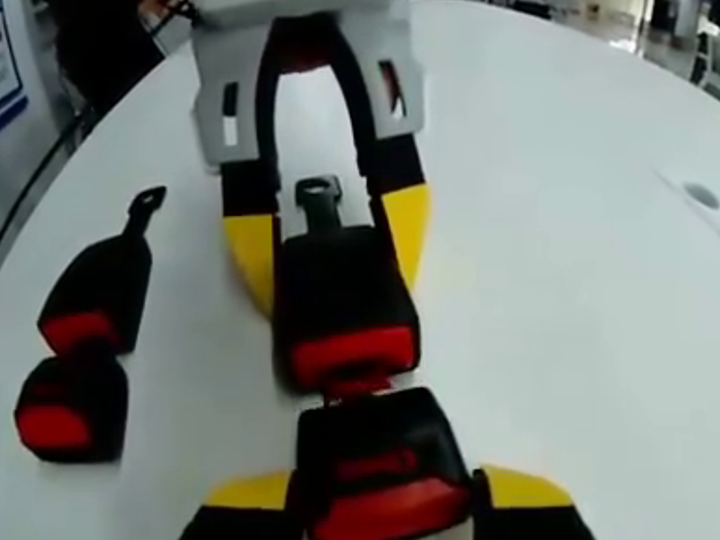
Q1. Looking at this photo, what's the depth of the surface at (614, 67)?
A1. Roughly 0.57 m.

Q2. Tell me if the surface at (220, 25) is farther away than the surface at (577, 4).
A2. No.

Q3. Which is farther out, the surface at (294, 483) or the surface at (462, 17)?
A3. The surface at (462, 17).

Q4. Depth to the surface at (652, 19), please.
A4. Roughly 3.40 m.

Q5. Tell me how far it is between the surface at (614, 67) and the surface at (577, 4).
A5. Roughly 5.33 m.

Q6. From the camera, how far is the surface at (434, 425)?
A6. Roughly 0.11 m.

